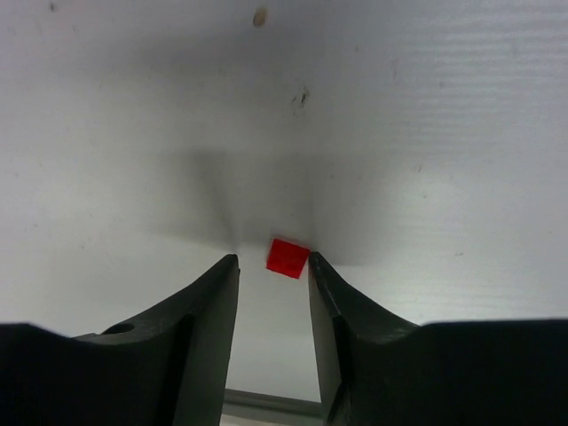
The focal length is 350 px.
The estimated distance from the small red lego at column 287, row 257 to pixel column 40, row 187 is 11.9 centimeters.
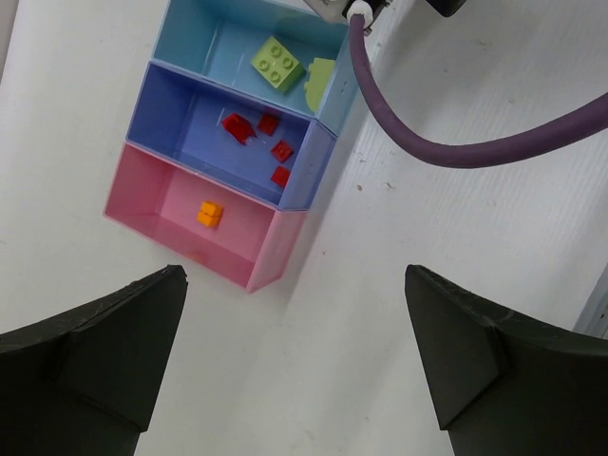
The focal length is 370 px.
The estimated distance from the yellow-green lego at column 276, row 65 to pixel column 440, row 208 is 19.6 centimeters.
